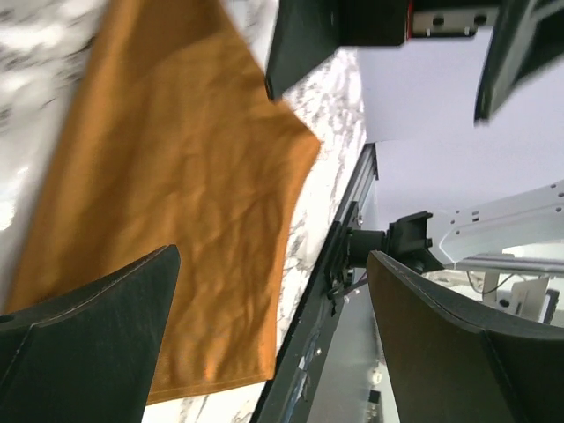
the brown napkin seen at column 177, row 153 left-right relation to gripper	Left.
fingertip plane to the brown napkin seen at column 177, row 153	7.8 cm.
